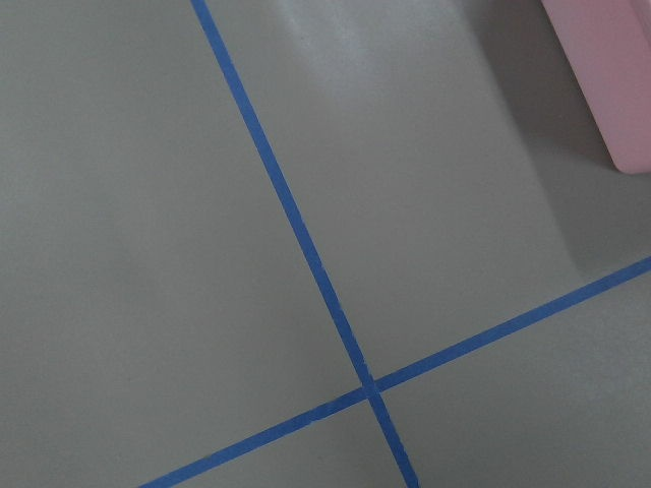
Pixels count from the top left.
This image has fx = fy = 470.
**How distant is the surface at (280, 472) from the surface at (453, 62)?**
About 13.6in

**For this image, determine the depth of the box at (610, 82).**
About 12.9in

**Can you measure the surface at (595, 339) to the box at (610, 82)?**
About 7.5in

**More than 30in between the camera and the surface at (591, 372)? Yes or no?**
No

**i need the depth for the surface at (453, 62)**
About 14.5in

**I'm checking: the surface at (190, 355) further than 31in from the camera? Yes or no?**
No

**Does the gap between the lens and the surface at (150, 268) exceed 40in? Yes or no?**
No

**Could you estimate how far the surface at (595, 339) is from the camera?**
About 14.4in

